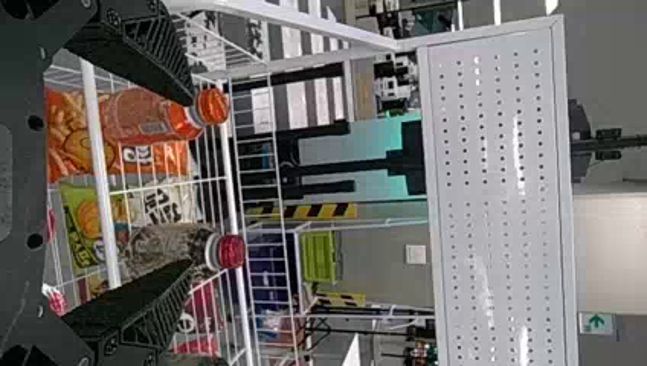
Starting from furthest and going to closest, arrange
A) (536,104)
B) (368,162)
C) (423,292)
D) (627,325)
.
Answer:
1. (627,325)
2. (423,292)
3. (368,162)
4. (536,104)

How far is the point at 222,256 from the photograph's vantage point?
0.335 meters

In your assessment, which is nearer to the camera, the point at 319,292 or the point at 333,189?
the point at 333,189

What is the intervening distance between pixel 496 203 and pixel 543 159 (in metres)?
0.086

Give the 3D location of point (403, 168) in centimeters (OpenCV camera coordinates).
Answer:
(33.7, -5.5, 139.4)

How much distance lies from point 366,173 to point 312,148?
0.440m

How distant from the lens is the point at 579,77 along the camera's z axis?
9.125 feet

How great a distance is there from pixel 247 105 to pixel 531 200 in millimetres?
2056

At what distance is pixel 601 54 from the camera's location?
8.899 feet

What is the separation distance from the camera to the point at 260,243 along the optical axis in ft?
6.895

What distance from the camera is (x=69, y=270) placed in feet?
1.717

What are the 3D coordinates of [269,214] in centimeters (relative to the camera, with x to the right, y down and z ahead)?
(-38.4, 23.1, 234.1)

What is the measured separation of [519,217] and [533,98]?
6.57 inches

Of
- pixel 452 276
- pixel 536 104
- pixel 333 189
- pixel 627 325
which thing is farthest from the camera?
pixel 627 325

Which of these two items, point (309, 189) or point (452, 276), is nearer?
point (452, 276)

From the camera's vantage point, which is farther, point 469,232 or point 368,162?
point 368,162

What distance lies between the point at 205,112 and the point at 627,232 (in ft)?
7.682

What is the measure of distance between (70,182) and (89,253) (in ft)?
0.388

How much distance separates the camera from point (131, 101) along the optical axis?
33.9cm

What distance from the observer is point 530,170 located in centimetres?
46.0

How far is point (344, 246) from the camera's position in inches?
90.26

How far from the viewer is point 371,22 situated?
6.696 m

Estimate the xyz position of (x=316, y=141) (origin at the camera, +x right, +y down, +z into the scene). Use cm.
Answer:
(-5.0, -29.2, 238.1)
